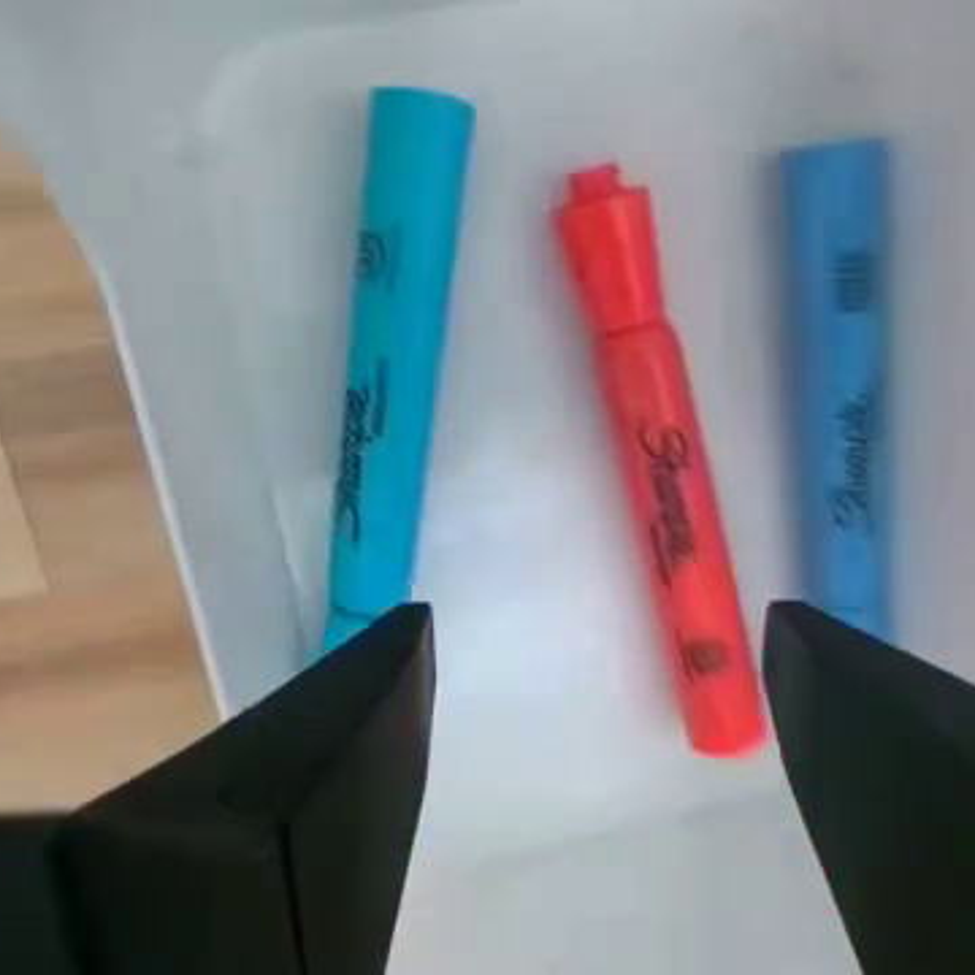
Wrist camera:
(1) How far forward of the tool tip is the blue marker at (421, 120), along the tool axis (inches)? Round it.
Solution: 2 in
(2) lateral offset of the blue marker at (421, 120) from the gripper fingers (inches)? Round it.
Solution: left by 1 in
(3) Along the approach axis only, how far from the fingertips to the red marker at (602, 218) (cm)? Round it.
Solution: 7 cm
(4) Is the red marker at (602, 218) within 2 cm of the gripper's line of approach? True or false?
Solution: false
